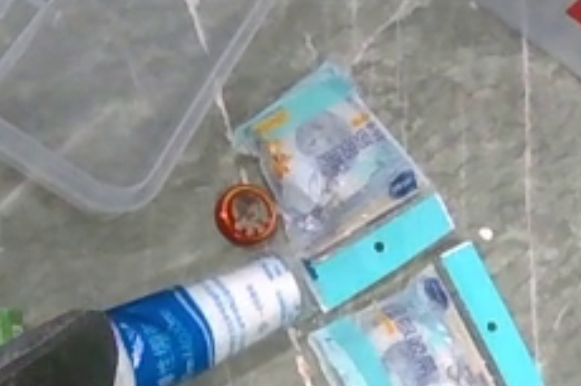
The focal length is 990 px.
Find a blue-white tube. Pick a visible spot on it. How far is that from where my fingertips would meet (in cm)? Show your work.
Where the fingertips would meet: at (422, 340), depth: about 14.9 cm
Blue-white tube: at (178, 334), depth: about 35.6 cm
Ahead = object depth - fingertip depth = 35.6 - 14.9 = 20.7 cm
Right of the fingertips: about -8.6 cm
Down from the fingertips: about 2.4 cm
Distance = sqrt(ahead^2 + right^2 + down^2) = sqrt(20.7^2 + (-8.6)^2 + 2.4^2) = 22.5 cm
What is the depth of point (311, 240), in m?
0.428
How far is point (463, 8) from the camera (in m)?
0.528
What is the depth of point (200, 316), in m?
0.363
